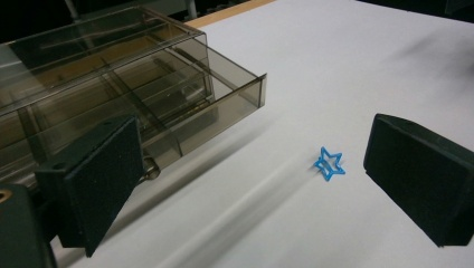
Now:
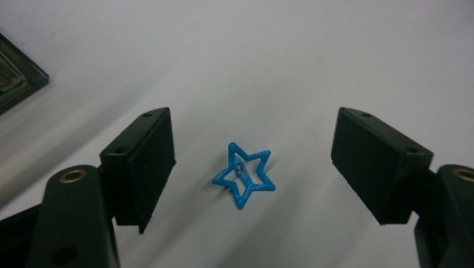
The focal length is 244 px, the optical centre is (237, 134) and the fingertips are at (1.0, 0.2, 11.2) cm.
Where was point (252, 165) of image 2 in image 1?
[332, 160]
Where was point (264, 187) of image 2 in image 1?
[339, 172]
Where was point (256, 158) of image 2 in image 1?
[334, 156]
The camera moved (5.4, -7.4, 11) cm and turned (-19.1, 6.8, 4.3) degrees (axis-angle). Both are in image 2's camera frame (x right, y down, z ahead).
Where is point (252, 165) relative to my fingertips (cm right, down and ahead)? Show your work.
In image 1: (332, 160)
Lens distortion: small
Without the rotation = (332, 160) rotated by (19.1, -6.8, -4.3) degrees = (300, 72)
Disparity in y = 72 - 165 = -93 px
Pixels from centre = 72 - 134 = -62 px
Depth = (focal length × move down - pixels from centre × move ahead) / disparity = (244 × (-7.4) - (-62) × 11) / (-93) = (-1805.6 - (-682)) / (-93) = -1123.6 / (-93) = 12.1 cm
Right of the camera = (x - centre x) × depth / focal length = (252 - 237) × 12.1 / 244 = 0.7 cm
Down from the camera = (y - centre y) × depth / focal length = (165 - 134) × 12.1 / 244 = 1.5 cm
Offset = (right, down, depth) - fingertips = (0.7, 1.5, 12.1) - (1.0, 0.2, 11.2) = (-0.3, 1.3, 0.9) cm
Between the fingers? maybe
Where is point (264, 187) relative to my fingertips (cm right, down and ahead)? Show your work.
In image 1: (339, 172)
Lens distortion: small
Without the rotation = (339, 172) rotated by (19.1, -6.8, -4.3) degrees = (306, 83)
Disparity in y = 83 - 187 = -104 px
Pixels from centre = 83 - 134 = -51 px
Depth = (focal length × move down - pixels from centre × move ahead) / disparity = (244 × (-7.4) - (-51) × 11) / (-104) = (-1805.6 - (-561)) / (-104) = -1244.6 / (-104) = 12.0 cm
Right of the camera = (x - centre x) × depth / focal length = (264 - 237) × 12.0 / 244 = 1.3 cm
Down from the camera = (y - centre y) × depth / focal length = (187 - 134) × 12.0 / 244 = 2.6 cm
Offset = (right, down, depth) - fingertips = (1.3, 2.6, 12.0) - (1.0, 0.2, 11.2) = (0.3, 2.4, 0.8) cm
Between the fingers? no
